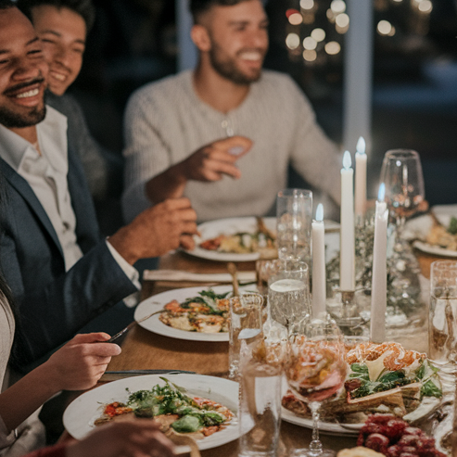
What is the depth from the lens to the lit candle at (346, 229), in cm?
202.3
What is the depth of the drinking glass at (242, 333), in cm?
175.8
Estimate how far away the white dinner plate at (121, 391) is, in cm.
170.8
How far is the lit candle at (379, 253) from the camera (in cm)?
191.2
